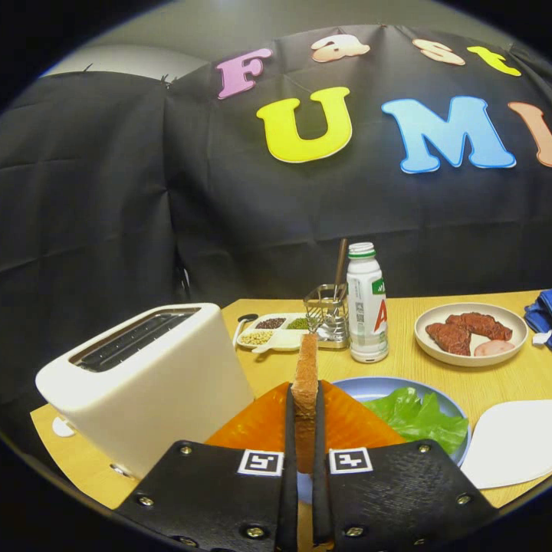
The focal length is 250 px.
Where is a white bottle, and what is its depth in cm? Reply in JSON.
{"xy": [366, 303], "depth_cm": 35.3}
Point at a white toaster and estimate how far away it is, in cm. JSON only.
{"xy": [150, 379], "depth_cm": 13.8}
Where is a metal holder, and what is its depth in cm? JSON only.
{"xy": [326, 314], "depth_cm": 44.6}
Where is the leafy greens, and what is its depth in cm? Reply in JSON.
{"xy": [418, 418], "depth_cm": 21.0}
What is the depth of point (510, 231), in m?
0.525
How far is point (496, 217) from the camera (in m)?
0.532
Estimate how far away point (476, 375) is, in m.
0.275
